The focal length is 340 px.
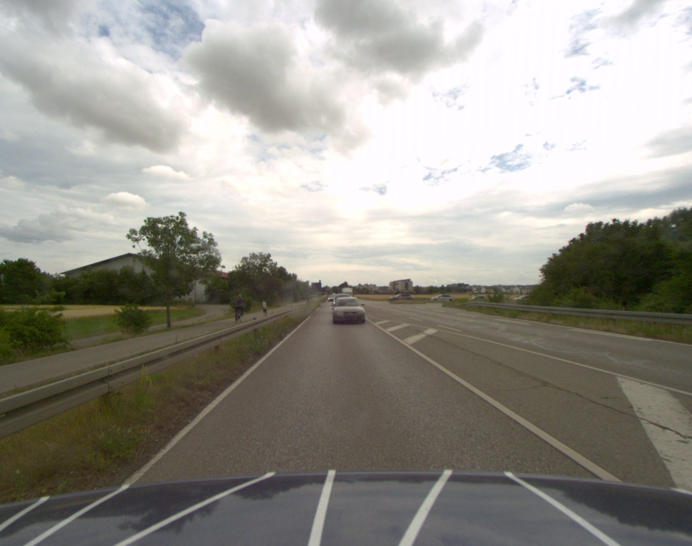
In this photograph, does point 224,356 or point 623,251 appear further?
point 623,251

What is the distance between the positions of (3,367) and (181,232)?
1145 cm

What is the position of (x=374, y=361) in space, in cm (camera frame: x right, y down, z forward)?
(66, 220, 838)

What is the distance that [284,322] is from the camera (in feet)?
55.9

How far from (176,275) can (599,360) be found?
18.3 m

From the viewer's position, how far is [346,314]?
18.3 metres

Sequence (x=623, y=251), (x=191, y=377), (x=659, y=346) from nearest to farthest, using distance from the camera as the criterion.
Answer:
(x=191, y=377) < (x=659, y=346) < (x=623, y=251)

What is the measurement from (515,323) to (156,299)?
5206cm

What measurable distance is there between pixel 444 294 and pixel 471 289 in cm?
1686

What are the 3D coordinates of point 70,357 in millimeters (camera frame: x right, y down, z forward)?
(-8401, 2581, 9923)

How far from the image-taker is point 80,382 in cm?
695

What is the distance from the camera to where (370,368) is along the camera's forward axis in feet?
24.8

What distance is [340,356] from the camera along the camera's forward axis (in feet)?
29.8

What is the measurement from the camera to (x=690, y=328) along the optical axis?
1002 centimetres

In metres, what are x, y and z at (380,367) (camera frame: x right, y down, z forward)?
(0.74, 2.15, 7.65)

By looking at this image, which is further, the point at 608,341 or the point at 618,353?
the point at 608,341

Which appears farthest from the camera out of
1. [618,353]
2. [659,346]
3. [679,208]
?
[679,208]

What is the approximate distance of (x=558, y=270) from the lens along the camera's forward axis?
2668 centimetres

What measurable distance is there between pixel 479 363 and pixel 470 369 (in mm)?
814

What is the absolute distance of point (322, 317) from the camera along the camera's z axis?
25.1 meters

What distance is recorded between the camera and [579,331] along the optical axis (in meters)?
13.5

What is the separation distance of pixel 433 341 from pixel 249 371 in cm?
664

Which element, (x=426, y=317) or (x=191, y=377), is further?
(x=426, y=317)
